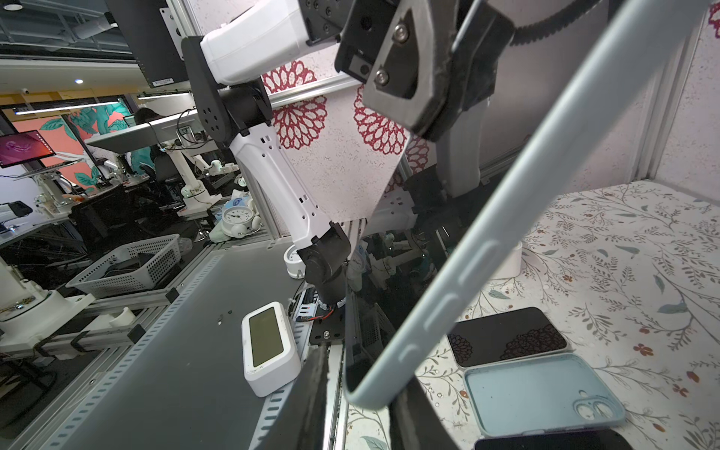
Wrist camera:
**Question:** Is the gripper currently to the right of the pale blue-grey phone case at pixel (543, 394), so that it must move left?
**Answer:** no

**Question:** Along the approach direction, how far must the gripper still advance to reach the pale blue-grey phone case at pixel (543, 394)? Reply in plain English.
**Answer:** About 122 mm.

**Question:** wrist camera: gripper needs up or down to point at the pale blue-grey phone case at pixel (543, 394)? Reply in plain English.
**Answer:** Down, toward the pale blue-grey phone case at pixel (543, 394).

